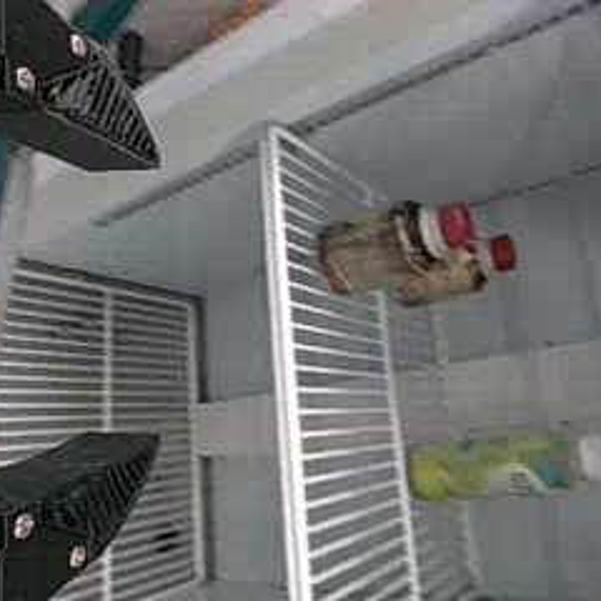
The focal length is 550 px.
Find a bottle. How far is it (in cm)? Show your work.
Pixel: (376, 249)
Edges: (322, 268), (471, 223)
Size in pixels = sqrt((471 - 322)^2 + (268 - 223)^2) = 156 px
Actual size ≈ 12.8 cm
Depth = focal length * actual size / size in pixels = 550 * 12.8 / 156 = 45.1 cm
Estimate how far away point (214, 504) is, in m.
0.871
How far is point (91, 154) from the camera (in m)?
0.165
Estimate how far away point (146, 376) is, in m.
0.850
